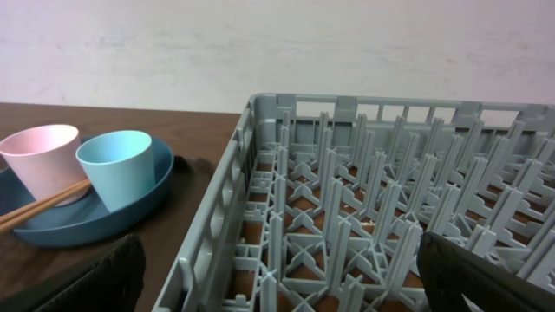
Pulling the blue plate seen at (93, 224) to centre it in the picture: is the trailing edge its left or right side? Left.
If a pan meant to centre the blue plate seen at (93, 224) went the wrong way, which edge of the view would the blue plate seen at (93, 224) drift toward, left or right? Left.
